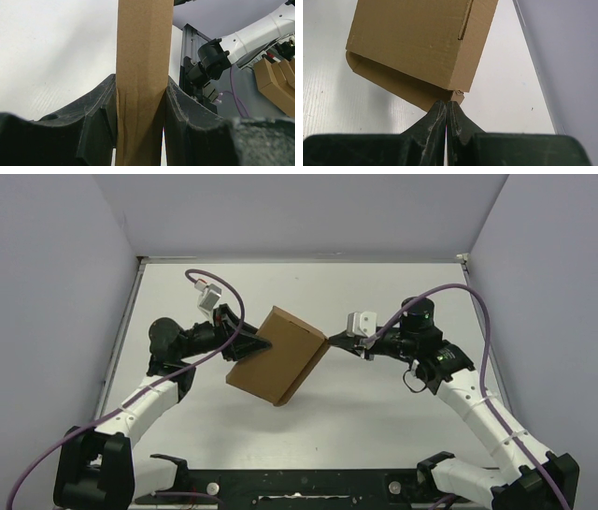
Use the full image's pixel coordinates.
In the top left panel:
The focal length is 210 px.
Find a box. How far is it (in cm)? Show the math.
Pixel: (143, 31)
Opposite edges: (116, 70), (168, 71)
Size in the image = √((168 − 116)² + (71 − 70)²) = 52 px
Actual size ≈ 2.9 cm
Distance = focal length × actual size / size in the image = 210 × 2.9 / 52 = 11.7 cm
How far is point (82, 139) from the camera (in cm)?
6.7
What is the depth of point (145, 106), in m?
0.12
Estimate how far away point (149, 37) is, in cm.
11.2
